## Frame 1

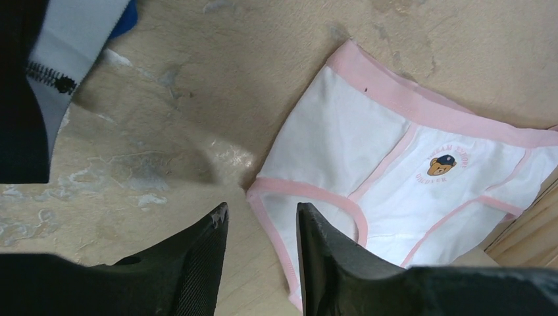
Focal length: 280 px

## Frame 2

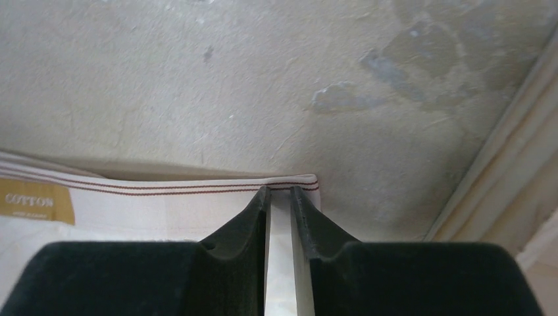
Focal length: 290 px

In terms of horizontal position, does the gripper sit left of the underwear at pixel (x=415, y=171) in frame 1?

Yes

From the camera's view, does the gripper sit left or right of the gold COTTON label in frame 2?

Right

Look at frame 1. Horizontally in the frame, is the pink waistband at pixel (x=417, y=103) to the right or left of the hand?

Right

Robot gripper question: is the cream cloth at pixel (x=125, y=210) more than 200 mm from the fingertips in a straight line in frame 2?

No

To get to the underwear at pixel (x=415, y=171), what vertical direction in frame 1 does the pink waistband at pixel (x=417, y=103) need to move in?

Down

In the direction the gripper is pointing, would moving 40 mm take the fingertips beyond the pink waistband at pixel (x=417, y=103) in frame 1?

No

